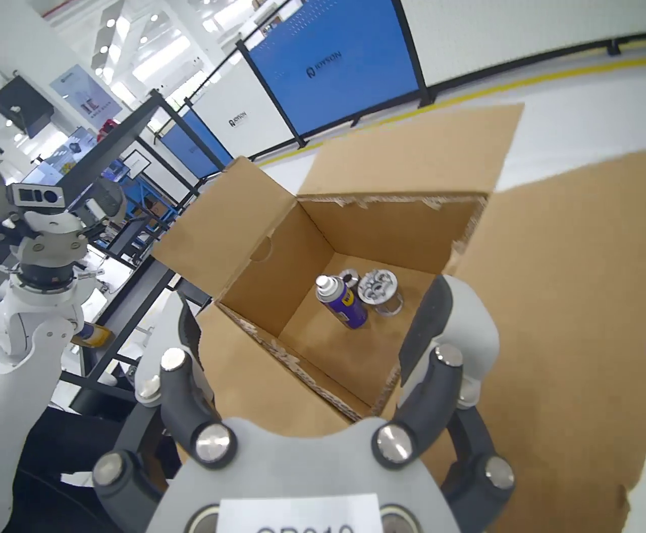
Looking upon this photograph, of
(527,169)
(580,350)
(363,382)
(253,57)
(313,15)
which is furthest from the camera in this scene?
(253,57)

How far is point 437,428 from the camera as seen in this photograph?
0.062 metres

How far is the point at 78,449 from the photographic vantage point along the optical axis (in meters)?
0.628

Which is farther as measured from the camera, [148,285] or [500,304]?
[148,285]

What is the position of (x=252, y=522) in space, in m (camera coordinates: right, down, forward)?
(-0.013, 0.053, 0.049)

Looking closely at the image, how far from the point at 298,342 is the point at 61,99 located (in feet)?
14.022

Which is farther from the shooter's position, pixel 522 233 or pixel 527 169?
pixel 527 169

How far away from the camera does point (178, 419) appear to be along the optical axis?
2.57 inches

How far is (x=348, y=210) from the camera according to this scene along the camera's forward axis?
375 mm

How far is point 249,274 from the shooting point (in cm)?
41.1

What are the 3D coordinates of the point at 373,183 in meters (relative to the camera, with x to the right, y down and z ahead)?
(0.076, -0.112, 0.325)

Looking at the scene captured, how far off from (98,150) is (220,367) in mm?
693

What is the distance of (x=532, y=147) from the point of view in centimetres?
118.2

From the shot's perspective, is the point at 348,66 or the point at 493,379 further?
the point at 348,66

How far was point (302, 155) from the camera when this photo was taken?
107.03 inches

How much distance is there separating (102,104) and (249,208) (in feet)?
13.250

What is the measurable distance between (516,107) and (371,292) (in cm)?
27.3

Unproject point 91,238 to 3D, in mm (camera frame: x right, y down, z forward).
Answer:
(-290, -39, 305)

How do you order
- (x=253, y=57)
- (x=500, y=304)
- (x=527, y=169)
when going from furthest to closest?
(x=253, y=57)
(x=527, y=169)
(x=500, y=304)

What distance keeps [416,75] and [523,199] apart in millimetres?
2390

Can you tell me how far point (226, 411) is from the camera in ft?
0.788

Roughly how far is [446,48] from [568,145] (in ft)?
3.947

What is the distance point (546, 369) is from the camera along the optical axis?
125 millimetres
